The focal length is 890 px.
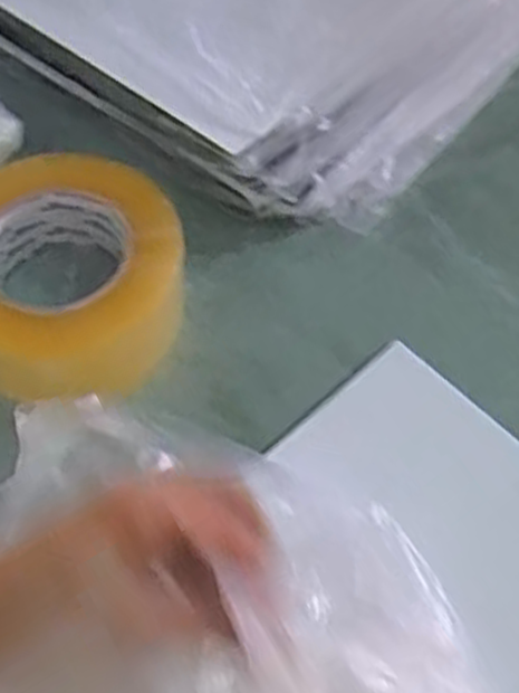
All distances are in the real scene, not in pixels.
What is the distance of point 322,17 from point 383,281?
0.18 m

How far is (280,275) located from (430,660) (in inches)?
9.73

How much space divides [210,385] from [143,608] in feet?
0.60

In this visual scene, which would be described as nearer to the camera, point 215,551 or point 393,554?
point 215,551

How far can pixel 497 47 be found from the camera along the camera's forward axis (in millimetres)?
600

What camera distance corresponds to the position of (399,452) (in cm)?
41.7

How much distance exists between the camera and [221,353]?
1.628 feet

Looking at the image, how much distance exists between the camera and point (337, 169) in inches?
20.81

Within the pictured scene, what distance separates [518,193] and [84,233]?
0.27 m

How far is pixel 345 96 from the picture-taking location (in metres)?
0.53

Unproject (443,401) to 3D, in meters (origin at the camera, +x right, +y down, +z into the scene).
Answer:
(0.085, 0.025, 0.423)

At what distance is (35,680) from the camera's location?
366 mm

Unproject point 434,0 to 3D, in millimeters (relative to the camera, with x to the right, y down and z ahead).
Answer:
(112, -222, 571)

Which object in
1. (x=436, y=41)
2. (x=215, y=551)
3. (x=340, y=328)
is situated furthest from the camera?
(x=436, y=41)

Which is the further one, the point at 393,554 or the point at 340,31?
the point at 340,31

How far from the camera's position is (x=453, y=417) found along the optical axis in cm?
41.6

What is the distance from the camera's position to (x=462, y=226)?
0.55 meters

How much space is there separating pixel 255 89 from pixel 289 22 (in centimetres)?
6.9

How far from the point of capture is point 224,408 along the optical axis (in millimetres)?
473

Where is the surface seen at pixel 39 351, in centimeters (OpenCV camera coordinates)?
(-11.3, 0.2, 45.4)

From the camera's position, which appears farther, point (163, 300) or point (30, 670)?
point (163, 300)

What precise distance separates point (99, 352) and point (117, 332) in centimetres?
1.4

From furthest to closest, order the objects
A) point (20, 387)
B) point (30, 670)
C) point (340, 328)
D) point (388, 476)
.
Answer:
point (340, 328)
point (20, 387)
point (388, 476)
point (30, 670)
